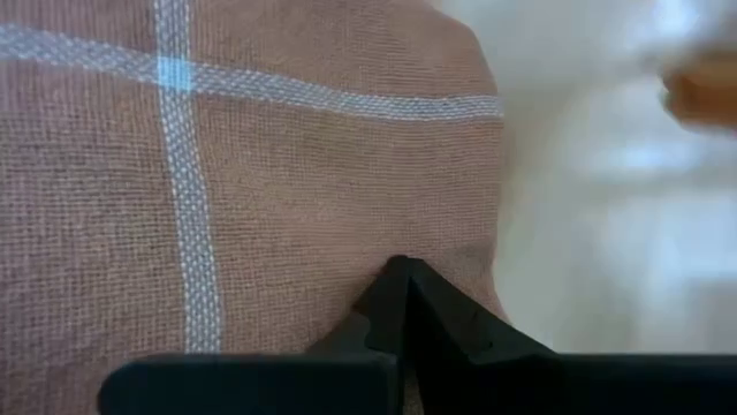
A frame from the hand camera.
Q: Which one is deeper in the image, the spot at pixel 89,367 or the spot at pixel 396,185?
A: the spot at pixel 396,185
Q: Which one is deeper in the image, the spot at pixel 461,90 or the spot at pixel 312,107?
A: the spot at pixel 461,90
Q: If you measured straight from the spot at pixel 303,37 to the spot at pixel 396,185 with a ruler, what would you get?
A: 4.6 cm
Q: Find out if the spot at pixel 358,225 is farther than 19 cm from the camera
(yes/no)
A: no
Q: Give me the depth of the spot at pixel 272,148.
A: 9.1 cm
